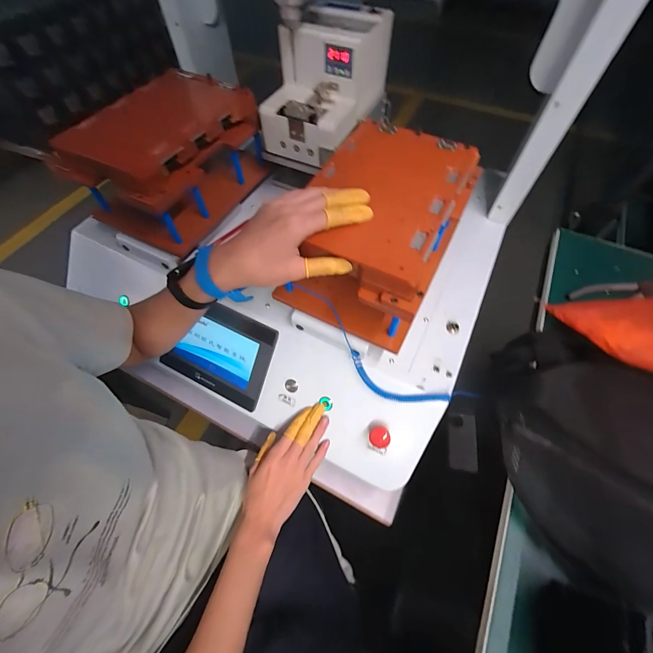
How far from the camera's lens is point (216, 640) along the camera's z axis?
33.0 cm

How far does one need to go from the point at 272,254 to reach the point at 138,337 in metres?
0.232

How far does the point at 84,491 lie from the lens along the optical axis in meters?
0.270

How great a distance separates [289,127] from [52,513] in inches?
20.72

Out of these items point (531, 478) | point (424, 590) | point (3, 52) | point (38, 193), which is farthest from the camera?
point (38, 193)

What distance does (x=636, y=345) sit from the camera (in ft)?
1.162

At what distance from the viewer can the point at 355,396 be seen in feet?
1.483

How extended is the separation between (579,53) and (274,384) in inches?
23.04

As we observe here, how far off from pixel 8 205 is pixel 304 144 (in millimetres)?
2260

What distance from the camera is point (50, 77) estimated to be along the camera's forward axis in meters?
1.466

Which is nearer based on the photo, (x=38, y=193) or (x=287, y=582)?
(x=287, y=582)

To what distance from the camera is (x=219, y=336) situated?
0.506 metres

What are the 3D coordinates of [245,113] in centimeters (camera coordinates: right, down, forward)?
(-12.9, -33.8, 49.5)

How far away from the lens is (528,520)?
1.095 ft

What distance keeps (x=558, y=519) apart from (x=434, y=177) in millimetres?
398

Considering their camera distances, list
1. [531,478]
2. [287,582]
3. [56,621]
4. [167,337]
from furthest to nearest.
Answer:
1. [287,582]
2. [167,337]
3. [531,478]
4. [56,621]

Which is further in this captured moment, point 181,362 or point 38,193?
point 38,193

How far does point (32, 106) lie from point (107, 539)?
2.095m

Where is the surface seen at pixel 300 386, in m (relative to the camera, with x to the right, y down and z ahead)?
(-0.040, 0.092, 0.482)

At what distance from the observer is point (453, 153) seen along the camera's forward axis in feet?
1.314

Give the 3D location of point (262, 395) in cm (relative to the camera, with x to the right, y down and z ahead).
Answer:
(-10.2, 11.1, 49.9)

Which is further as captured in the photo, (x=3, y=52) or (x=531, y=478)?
(x=3, y=52)

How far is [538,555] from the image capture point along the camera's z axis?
320 mm
